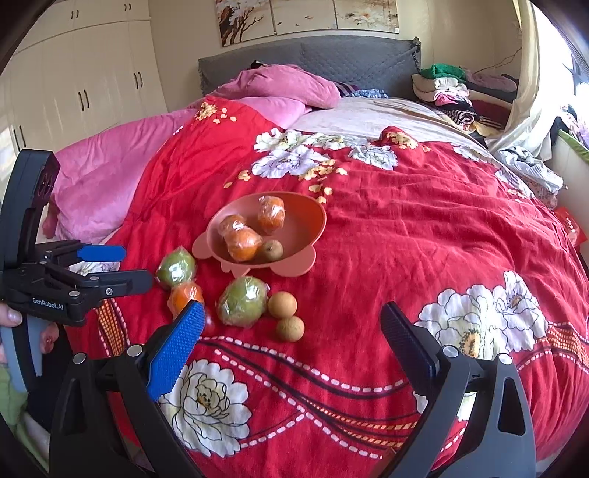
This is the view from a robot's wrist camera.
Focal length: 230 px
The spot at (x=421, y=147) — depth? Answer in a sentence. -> Its depth is about 42.5 centimetres.
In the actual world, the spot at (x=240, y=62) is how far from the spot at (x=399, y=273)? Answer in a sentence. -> That's roughly 230.4 centimetres.
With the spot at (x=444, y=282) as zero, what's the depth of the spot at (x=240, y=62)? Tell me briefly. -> By about 142.2 centimetres.
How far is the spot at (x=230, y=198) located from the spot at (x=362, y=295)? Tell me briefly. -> About 25.2 centimetres apart.
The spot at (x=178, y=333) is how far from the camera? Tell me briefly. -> Looks like 8.4 centimetres.
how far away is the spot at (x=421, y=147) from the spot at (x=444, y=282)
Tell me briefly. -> Estimated: 38.8 centimetres.
